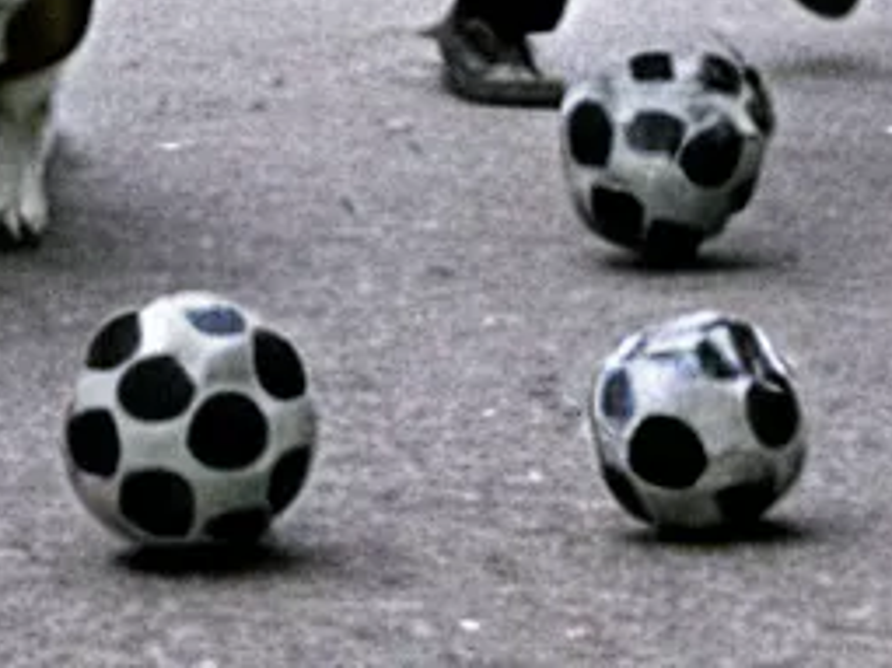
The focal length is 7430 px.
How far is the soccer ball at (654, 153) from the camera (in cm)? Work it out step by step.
Endpoints: (667, 45), (667, 263)
Physical size: about 25.2 cm
Apparent size = 263 - 45 = 218 px
Distance from the camera = focal length * physical size / apparent size = 7430 * 25.2 / 218 = 858.9 cm
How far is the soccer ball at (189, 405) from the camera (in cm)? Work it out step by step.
Endpoints: (189, 291), (189, 548)
Physical size: about 21.9 cm
Apparent size = 548 - 291 = 257 px
Distance from the camera = focal length * physical size / apparent size = 7430 * 21.9 / 257 = 633.1 cm
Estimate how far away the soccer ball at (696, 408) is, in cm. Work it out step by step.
Endpoints: (696, 310), (696, 534)
Physical size: about 19.4 cm
Apparent size = 534 - 310 = 224 px
Distance from the camera = focal length * physical size / apparent size = 7430 * 19.4 / 224 = 643.5 cm
